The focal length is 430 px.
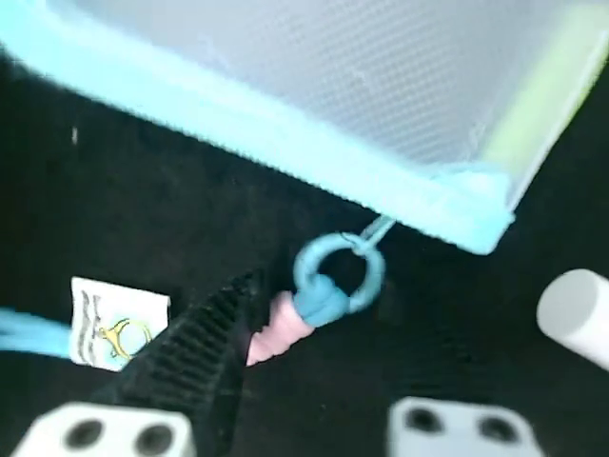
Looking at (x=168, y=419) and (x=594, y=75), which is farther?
(x=594, y=75)

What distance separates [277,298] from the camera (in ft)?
0.42

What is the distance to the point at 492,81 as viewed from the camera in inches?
4.36

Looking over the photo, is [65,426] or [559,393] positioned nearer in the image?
[65,426]

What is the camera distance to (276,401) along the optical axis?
0.471ft

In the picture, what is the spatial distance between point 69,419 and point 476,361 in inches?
3.09

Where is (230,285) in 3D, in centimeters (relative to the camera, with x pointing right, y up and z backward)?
(-1.9, -1.7, -12.2)

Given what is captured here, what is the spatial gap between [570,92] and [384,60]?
48 mm

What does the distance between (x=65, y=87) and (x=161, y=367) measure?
8.1cm

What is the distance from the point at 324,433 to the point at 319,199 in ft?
0.27

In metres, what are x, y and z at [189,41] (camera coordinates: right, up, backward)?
(-0.028, 0.047, -0.112)

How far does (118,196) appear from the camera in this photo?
0.13m

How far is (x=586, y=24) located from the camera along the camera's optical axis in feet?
0.35

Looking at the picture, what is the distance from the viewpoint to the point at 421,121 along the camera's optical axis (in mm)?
115

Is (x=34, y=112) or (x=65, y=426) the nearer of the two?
(x=65, y=426)

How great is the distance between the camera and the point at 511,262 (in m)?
0.12

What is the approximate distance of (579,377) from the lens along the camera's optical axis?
0.14 meters

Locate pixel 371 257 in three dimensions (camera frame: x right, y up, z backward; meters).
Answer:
(0.021, -0.010, -0.125)

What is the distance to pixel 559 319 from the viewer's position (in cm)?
11.9

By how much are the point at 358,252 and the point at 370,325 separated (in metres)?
0.03

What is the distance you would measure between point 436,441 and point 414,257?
6.2cm
